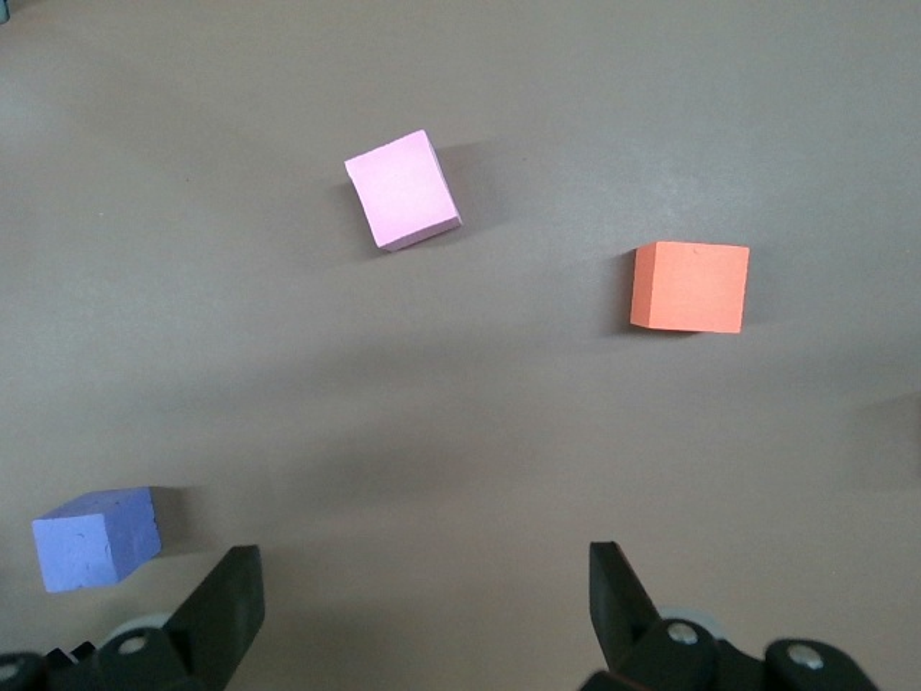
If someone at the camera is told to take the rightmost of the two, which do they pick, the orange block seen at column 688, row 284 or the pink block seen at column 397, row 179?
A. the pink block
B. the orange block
B
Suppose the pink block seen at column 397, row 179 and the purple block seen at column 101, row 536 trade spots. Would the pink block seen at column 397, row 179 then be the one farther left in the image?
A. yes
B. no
A
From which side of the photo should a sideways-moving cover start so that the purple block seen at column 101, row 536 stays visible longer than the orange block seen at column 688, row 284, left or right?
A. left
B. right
B
